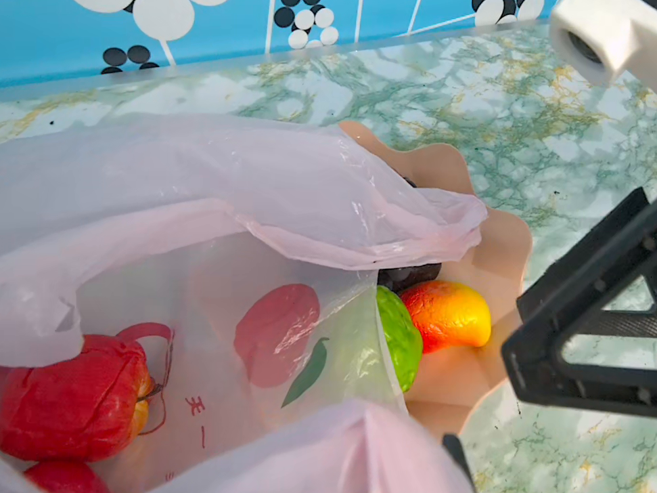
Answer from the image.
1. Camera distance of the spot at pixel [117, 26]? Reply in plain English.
The range from the camera to the spot at pixel [117, 26] is 19.4 in.
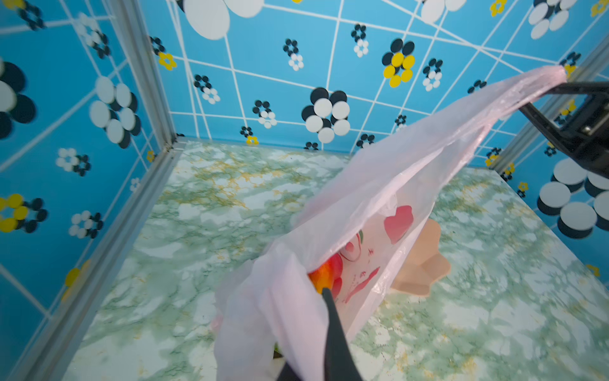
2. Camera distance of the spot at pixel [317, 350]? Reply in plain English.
The range from the camera to the spot at pixel [317, 350] is 2.5 in.
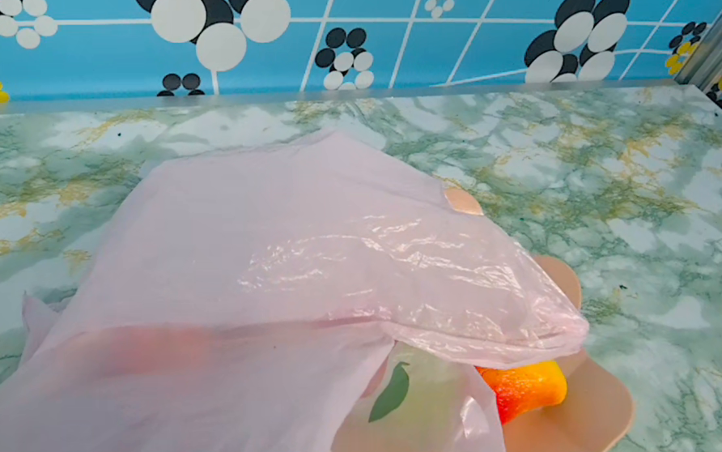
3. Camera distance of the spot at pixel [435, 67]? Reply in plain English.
The range from the camera to the spot at pixel [435, 67] is 27.5 in.
